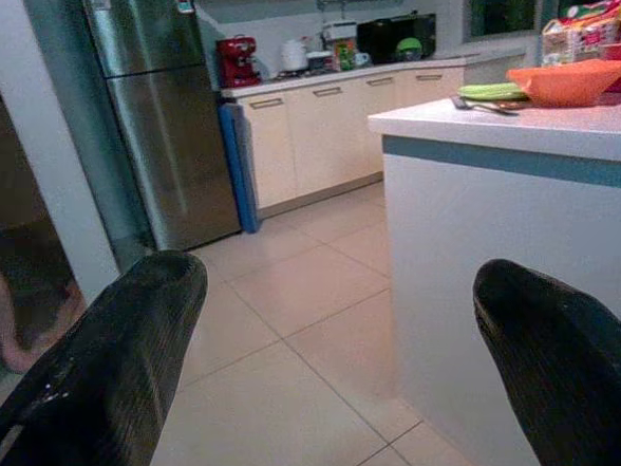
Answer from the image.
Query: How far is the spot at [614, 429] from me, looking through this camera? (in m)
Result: Maybe 0.060 m.
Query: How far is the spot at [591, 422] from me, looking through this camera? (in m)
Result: Maybe 0.064 m.
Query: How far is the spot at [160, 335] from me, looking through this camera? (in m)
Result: Maybe 0.074 m.
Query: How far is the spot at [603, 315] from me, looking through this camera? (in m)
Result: Maybe 0.072 m.
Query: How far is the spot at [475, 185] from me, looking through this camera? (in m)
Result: Maybe 0.686 m.
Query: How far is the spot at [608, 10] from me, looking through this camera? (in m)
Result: Maybe 0.811 m.
